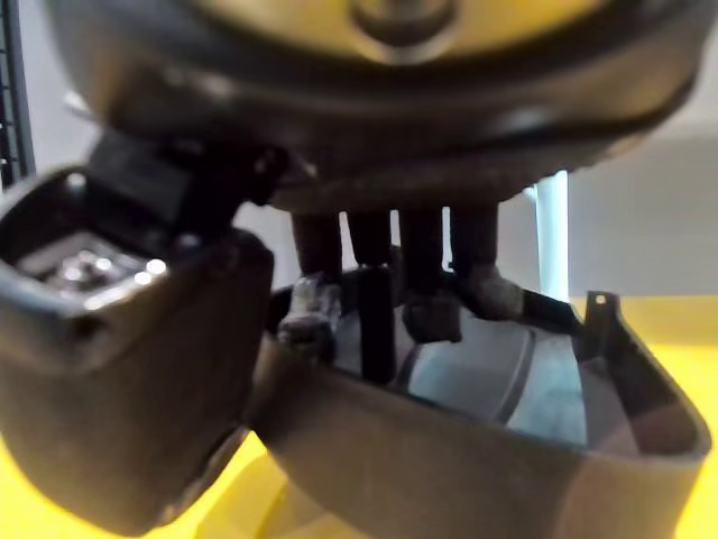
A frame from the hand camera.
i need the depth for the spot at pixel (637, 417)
0.110 m

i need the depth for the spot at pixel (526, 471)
0.069 m

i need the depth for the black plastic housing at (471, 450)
0.072 m

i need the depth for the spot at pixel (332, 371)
0.084 m

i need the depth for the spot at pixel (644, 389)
0.115 m

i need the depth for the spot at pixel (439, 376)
0.116 m

